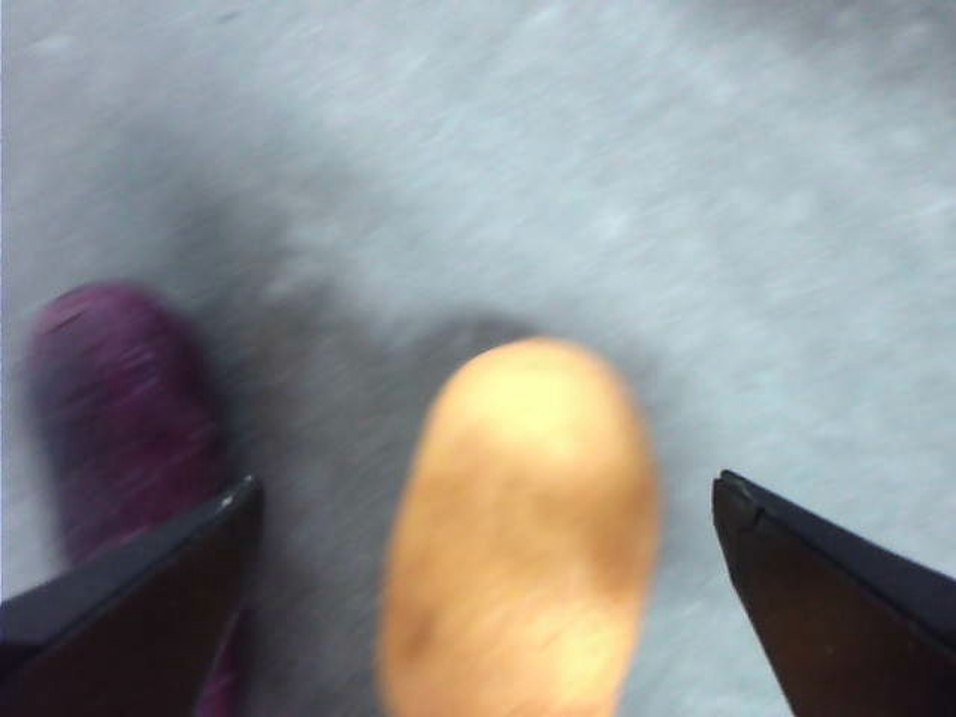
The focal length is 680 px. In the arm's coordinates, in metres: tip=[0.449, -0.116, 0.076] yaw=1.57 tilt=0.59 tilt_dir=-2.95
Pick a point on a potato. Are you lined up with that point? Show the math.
Potato: pixel (523, 523)
Where the gripper would land: (494, 497)
Error right in the picture ~ 0.006 m
Error up in the picture ~ -0.005 m
Picture right, in the arm's axes = (cos(yaw), sin(yaw)) = (cos(1.57), sin(1.57)) = (0.001, 1.000)
Picture up, in the arm's axes = (-sin(yaw), cos(yaw)) = (-1.000, 0.001)
Move = error right * picture right + error up * picture up = 0.006 * (0.001, 1.000) + (-0.005) * (-1.000, 0.001) = (0.005, 0.006) m
Goal = tip + move = (0.449, -0.116) + (0.005, 0.006) = (0.454, -0.110) m
Distance to move = sqrt(0.005**2 + 0.006**2) = 0.008 m
Lined up (within 0.02 m)? 0.008 < 0.02, so yes
